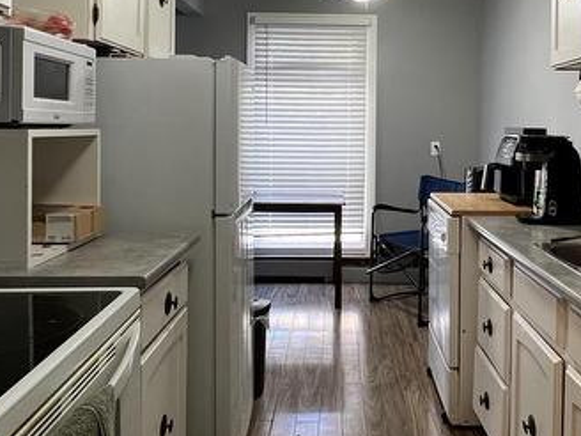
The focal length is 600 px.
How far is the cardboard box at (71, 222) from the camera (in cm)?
177.2
